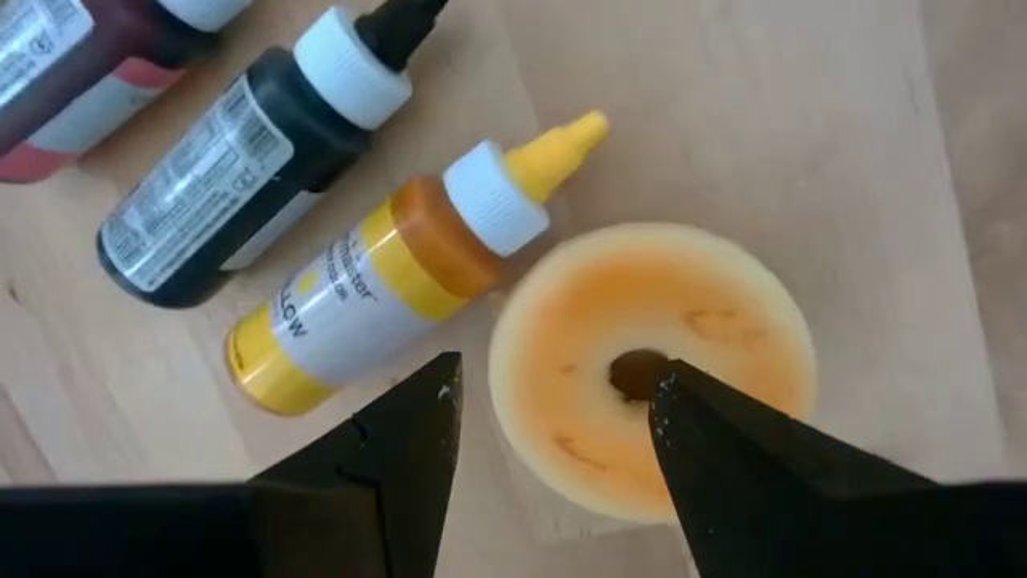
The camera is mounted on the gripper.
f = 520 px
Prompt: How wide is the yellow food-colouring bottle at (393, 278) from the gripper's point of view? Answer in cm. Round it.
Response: approximately 3 cm

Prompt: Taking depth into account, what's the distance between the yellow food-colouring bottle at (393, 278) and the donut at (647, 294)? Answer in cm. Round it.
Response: approximately 6 cm

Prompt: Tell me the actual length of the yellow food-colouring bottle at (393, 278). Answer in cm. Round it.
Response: approximately 12 cm

